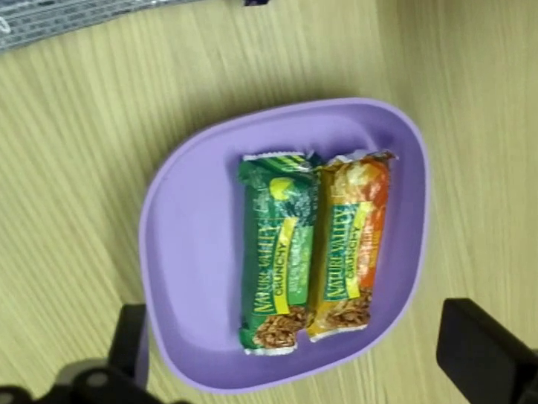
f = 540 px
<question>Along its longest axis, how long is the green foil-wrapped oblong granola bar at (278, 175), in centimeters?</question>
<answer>Best guess, 13.1 cm.</answer>
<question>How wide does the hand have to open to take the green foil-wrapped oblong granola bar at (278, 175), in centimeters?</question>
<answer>About 4.0 cm.</answer>
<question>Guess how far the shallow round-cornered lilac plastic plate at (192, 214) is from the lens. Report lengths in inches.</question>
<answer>It's about 12.9 in away.</answer>
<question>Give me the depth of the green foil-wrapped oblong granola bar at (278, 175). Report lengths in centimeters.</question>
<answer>Looks like 30.9 cm.</answer>
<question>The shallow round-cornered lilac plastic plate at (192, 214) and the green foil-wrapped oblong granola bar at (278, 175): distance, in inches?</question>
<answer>It comes to 2.2 in.</answer>
